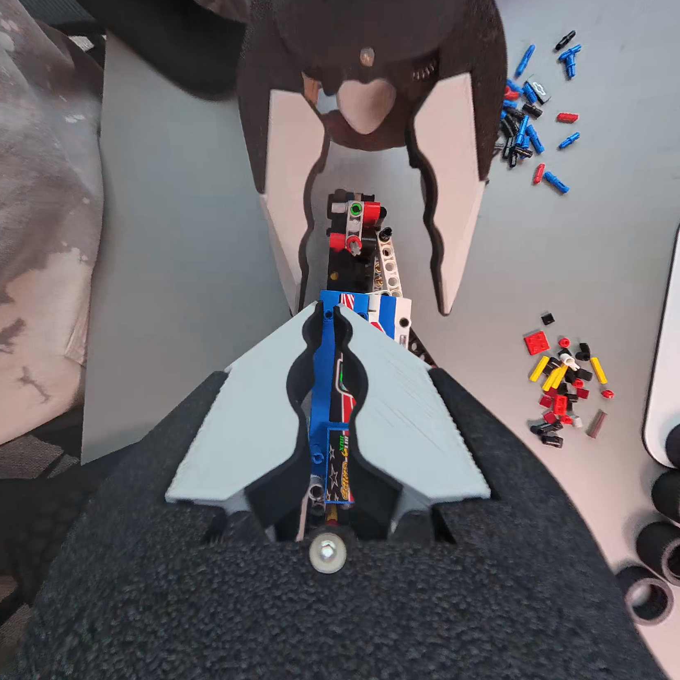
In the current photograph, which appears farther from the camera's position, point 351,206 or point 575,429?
point 575,429

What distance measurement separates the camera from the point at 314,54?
0.420 feet

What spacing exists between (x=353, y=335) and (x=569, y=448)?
0.281m

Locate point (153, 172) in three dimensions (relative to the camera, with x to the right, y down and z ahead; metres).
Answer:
(-0.155, -0.138, 0.269)

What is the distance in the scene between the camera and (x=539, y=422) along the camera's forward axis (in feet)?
0.955

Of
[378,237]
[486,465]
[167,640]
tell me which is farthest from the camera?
[378,237]

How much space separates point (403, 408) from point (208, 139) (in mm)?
290

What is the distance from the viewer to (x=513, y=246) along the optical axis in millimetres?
285

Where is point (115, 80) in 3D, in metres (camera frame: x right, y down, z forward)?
(-0.183, -0.212, 0.265)

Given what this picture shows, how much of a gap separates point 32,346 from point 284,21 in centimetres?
27.7

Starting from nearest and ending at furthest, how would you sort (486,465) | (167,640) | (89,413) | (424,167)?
(167,640) < (486,465) < (424,167) < (89,413)

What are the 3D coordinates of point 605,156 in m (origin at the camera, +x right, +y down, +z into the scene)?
(0.223, -0.155, 0.285)

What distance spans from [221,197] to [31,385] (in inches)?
8.44

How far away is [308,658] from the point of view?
0.042 m

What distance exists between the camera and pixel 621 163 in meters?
0.286

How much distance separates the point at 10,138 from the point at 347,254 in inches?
9.16

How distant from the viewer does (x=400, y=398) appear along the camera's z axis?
87 mm

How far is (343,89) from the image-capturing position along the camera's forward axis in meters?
0.151

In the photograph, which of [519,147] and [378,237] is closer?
[378,237]

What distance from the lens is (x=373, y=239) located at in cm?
17.3

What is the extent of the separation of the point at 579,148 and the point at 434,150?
0.753 feet

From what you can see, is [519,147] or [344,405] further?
[519,147]

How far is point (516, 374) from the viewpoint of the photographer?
289mm
